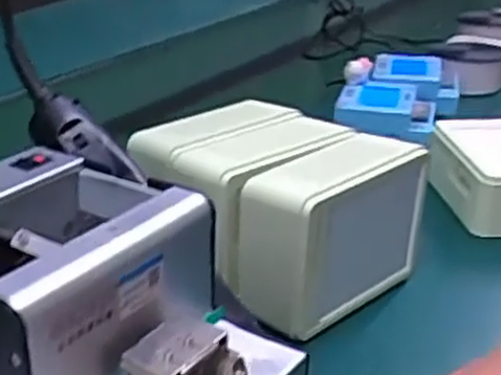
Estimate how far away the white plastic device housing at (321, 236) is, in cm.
52.1
